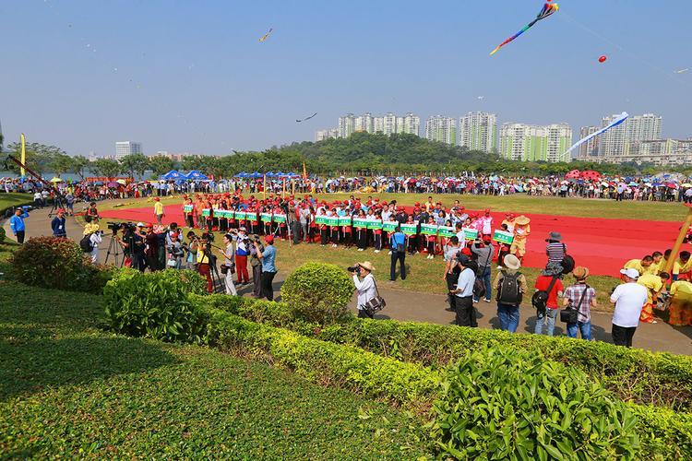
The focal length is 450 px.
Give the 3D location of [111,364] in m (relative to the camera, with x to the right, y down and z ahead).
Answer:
(-2.76, 1.58, 5.25)

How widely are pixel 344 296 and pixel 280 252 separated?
33.6 ft

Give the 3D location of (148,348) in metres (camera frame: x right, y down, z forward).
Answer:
(-2.70, 1.62, 6.11)

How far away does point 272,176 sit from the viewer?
173 ft

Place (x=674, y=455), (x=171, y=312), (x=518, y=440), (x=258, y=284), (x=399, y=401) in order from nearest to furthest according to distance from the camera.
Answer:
1. (x=518, y=440)
2. (x=674, y=455)
3. (x=399, y=401)
4. (x=171, y=312)
5. (x=258, y=284)

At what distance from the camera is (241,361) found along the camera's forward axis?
6258mm

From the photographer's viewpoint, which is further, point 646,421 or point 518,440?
point 646,421

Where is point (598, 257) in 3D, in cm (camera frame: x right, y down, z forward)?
(863, 93, 1530)

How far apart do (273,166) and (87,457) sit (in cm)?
6019

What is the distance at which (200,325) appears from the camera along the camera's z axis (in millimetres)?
7344

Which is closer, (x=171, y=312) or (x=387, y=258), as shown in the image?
(x=171, y=312)

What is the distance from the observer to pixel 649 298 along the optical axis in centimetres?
933

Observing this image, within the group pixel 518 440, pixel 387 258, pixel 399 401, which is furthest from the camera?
pixel 387 258

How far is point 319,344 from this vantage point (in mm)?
6418

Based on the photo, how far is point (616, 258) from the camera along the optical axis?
15.2 meters

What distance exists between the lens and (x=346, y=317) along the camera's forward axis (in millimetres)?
7254

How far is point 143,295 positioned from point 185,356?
154 centimetres

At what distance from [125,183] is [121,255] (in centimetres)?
3347

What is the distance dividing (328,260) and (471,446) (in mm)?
11854

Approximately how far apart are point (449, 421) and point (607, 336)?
21.3 feet

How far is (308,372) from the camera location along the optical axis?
629 centimetres

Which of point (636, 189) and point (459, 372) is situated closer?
point (459, 372)

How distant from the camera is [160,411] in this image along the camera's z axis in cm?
441
